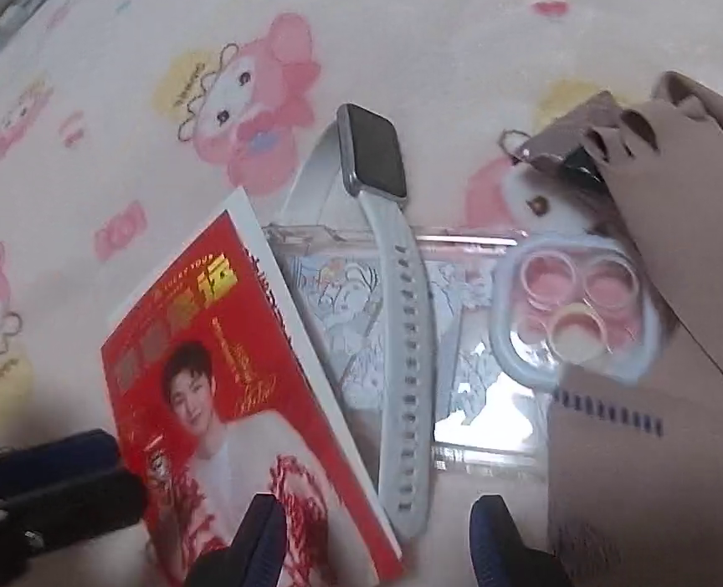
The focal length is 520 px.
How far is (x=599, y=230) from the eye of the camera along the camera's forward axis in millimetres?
142

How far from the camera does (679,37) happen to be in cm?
15.1

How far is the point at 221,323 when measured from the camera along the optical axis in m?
0.16

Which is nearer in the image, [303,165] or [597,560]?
[597,560]

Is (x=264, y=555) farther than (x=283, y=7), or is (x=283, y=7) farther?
(x=283, y=7)

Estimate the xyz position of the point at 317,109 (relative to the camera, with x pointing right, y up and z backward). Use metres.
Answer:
(-0.018, 0.075, -0.200)

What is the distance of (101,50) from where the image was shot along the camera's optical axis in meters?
0.29

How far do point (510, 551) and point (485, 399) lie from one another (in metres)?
0.06

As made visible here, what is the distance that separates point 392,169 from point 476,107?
39 mm

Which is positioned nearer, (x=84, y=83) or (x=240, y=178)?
(x=240, y=178)

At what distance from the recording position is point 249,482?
145mm

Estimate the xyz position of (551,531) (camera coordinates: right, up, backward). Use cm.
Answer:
(4.9, -6.0, -11.6)

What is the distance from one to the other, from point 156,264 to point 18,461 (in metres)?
0.10

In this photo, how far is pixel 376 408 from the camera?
14.9 cm

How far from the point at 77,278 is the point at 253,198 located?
4.00 inches

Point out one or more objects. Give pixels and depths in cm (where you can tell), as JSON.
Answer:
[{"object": "clear phone case", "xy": [468, 337]}, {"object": "tan face mask", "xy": [652, 471], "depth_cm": 10.9}]

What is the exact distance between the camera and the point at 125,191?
229 mm

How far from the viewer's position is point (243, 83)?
22.0cm
